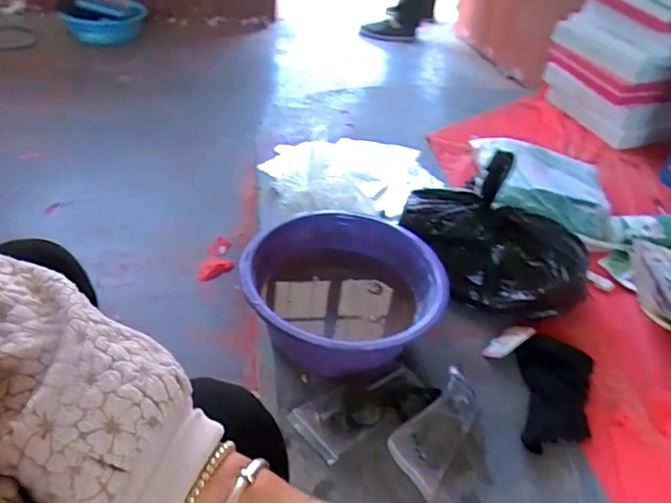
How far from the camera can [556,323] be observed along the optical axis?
2.861 ft

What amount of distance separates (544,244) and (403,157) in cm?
46.4

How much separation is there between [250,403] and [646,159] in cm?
167.5

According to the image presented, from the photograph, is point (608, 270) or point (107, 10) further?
point (107, 10)

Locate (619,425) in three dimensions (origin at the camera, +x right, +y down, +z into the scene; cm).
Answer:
(38.1, 23.3, 72.6)

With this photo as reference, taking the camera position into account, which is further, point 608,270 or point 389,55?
point 389,55

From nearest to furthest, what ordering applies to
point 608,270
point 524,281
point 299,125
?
1. point 524,281
2. point 608,270
3. point 299,125

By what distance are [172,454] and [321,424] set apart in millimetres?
410

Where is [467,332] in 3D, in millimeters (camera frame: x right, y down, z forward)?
(209, 129, 851)

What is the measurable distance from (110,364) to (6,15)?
2.181 metres

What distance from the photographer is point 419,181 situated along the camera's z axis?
122.2cm

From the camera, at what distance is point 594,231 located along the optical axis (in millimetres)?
1121

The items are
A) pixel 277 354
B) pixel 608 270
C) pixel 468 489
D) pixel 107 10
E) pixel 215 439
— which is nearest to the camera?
pixel 215 439

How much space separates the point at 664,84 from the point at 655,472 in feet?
4.812

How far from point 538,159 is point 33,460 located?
1.255m

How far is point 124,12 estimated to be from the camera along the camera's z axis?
6.180ft

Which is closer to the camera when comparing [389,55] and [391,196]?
[391,196]

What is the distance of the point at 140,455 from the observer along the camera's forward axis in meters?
0.278

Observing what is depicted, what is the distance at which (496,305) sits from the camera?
2.835 feet

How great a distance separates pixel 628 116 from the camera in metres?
1.638

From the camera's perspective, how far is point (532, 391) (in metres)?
0.763

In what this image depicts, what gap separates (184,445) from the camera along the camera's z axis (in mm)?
294

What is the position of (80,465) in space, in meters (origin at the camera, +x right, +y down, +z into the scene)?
(-0.123, 0.103, 0.258)
